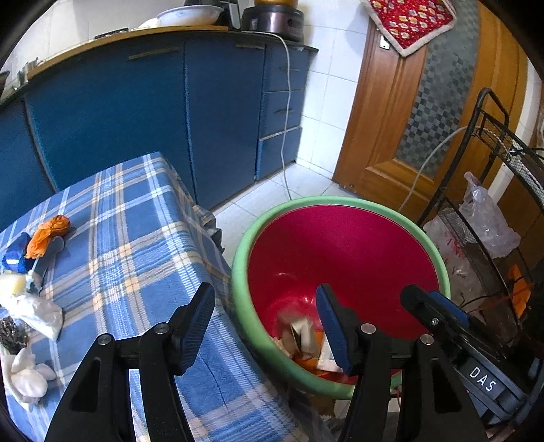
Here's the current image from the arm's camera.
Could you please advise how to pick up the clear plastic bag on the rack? Pinch it gently and lift slowly.
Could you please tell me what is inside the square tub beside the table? The tub is round; a few small items.
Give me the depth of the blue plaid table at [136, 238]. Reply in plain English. The blue plaid table at [136, 238] sits about 0.168 metres away.
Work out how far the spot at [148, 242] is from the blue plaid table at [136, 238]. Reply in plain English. 0.015 metres or so.
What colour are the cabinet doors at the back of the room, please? The cabinet doors are dark blue.
